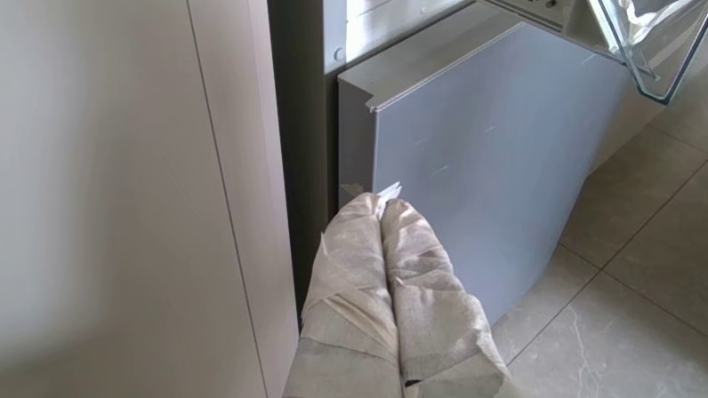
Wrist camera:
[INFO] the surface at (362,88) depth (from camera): 0.493 metres
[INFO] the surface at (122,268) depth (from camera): 0.473 metres
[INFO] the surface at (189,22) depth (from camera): 0.403 metres
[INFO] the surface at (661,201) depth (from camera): 1.570 metres
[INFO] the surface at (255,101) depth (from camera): 0.491 metres
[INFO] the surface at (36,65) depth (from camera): 0.338 metres
